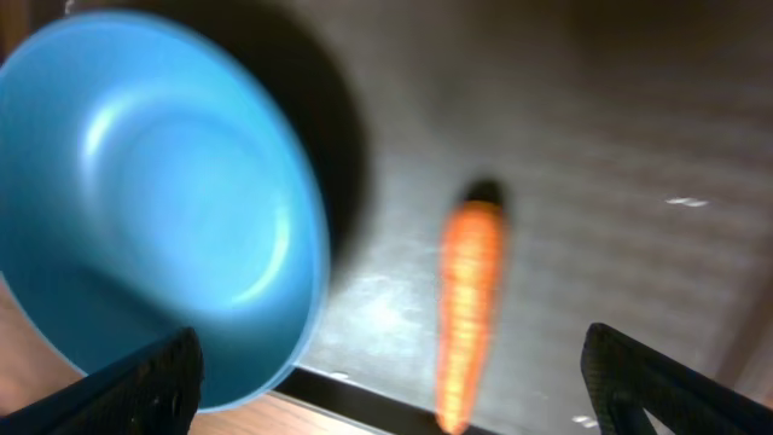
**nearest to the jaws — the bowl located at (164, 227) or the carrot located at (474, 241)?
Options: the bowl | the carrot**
the carrot

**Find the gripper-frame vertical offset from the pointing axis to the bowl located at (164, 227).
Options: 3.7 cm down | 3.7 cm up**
3.7 cm down

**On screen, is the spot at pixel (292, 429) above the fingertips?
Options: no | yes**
no

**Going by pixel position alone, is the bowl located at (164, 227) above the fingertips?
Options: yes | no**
yes

